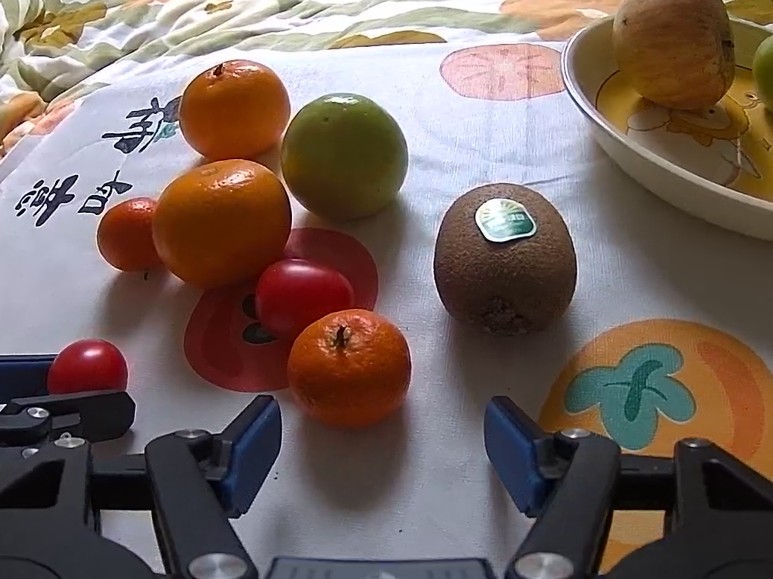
(1) Considering only the vertical axis of the image, is the small red tomato located at [294, 293] down or up from the green apple located at [343, 152]?
a: up b: down
Solution: b: down
(2) To head to the plate located at [762, 176], should the small red tomato located at [294, 293] move down or up in the image?
a: up b: down
Solution: a: up
(3) Quick check: is the green apple located at [343, 152] more than 7.3 cm wide?
a: Yes b: No
Solution: b: No
(4) Taking the small red tomato located at [294, 293] as the fixed target, in which direction, right or left, must the plate located at [762, 176] travel within the frame?
a: left b: right
Solution: a: left
